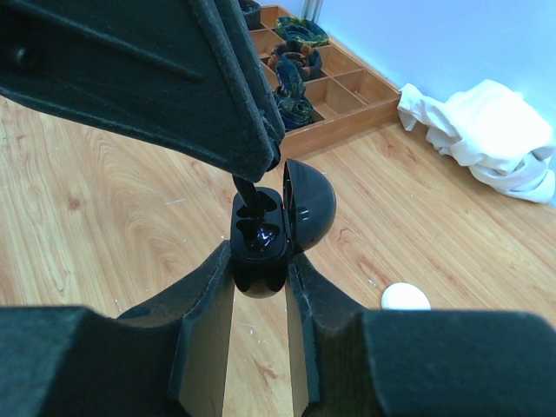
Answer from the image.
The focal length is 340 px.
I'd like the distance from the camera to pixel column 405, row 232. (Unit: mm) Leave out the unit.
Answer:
421
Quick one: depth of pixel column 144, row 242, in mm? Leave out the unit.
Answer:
346
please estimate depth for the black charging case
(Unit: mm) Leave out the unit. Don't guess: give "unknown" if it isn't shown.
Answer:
120
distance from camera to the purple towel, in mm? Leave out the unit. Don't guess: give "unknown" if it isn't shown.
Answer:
unknown
